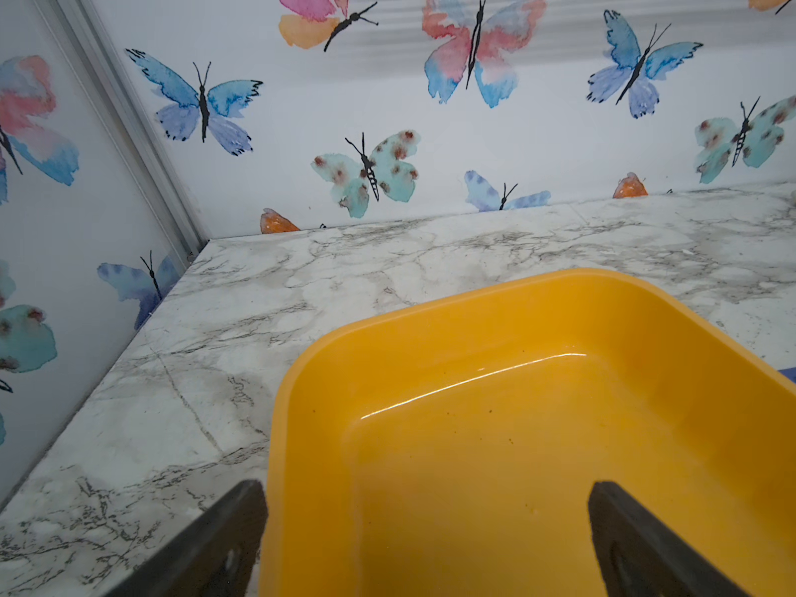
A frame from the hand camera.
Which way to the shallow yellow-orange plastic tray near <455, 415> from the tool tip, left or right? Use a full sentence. The lateral correction needed for the shallow yellow-orange plastic tray near <455, 415> is to the right.
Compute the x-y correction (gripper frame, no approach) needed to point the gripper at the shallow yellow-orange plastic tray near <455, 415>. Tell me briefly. Move the gripper 0.9 inches right and 3.2 inches down.
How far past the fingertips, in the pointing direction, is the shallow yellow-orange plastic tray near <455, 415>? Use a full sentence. Measured along the approach axis, the fingertips are short of the shallow yellow-orange plastic tray near <455, 415> by 4.4 inches.
